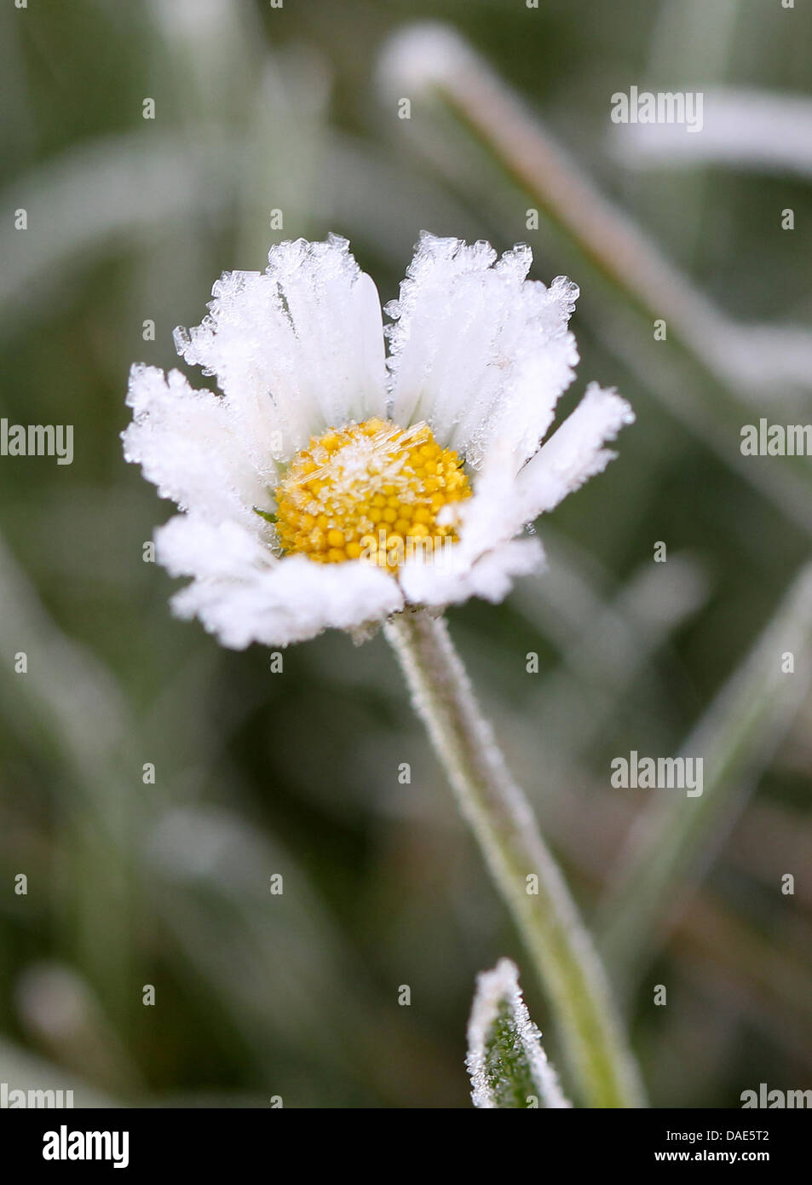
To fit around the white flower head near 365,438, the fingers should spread 1.7 centimetres.
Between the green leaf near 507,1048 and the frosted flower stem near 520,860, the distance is 0.9 centimetres.
